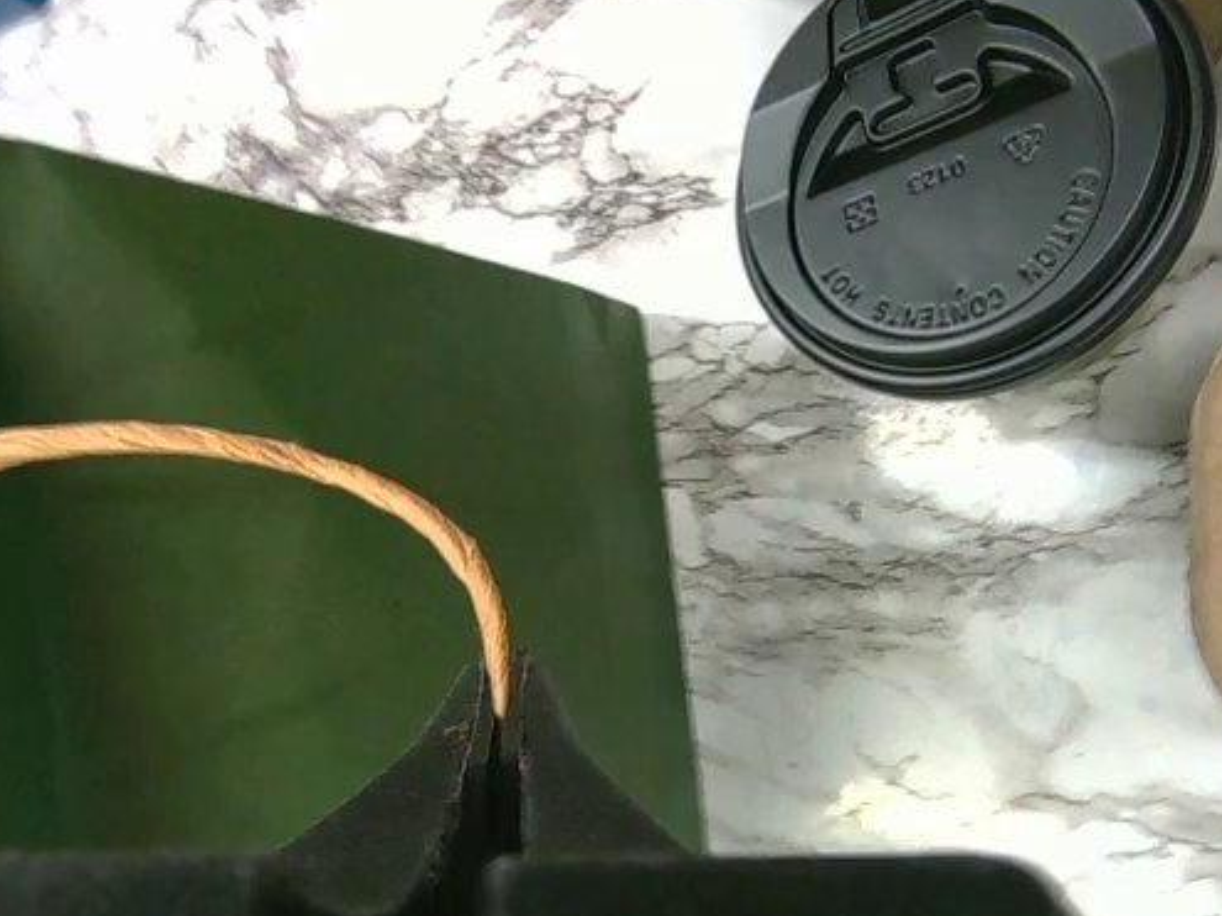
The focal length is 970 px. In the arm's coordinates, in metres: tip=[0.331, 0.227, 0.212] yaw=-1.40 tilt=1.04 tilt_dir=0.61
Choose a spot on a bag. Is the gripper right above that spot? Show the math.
Bag: pixel (198, 650)
Going straight down, the gripper lands at: (890, 633)
Error right in the picture ≈ -0.068 m
Error up in the picture ≈ 0.005 m
Picture right, in the arm's axes = (cos(yaw), sin(yaw)) = (cos(-1.40), sin(-1.40)) = (0.170, -0.985)
Picture up, in the arm's axes = (-sin(yaw), cos(yaw)) = (0.985, 0.170)
Move = error right × picture right + error up × picture up = -0.068 × (0.170, -0.985) + 0.005 × (0.985, 0.170) = (-0.007, 0.068) m
Goal = tip + move = (0.331, 0.227) + (-0.007, 0.068) = (0.324, 0.295) m
Distance to move = √((-0.007)² + 0.068²) = 0.068 m
Lined up (within 0.02 m)? 0.068 ≥ 0.02, so no
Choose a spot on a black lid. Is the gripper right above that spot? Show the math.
Black lid: pixel (976, 169)
Going straight down, the gripper lands at: (890, 633)
Error right in the picture ≈ 0.054 m
Error up in the picture ≈ 0.093 m
Picture right, in the arm's axes = (cos(yaw), sin(yaw)) = (cos(-1.40), sin(-1.40)) = (0.170, -0.985)
Picture up, in the arm's axes = (-sin(yaw), cos(yaw)) = (0.985, 0.170)
Move = error right × picture right + error up × picture up = 0.054 × (0.170, -0.985) + 0.093 × (0.985, 0.170) = (0.101, -0.037) m
Goal = tip + move = (0.331, 0.227) + (0.101, -0.037) = (0.432, 0.190) m
Distance to move = √(0.101² + (-0.037)²) = 0.108 m
Lined up (within 0.02 m)? 0.108 ≥ 0.02, so no
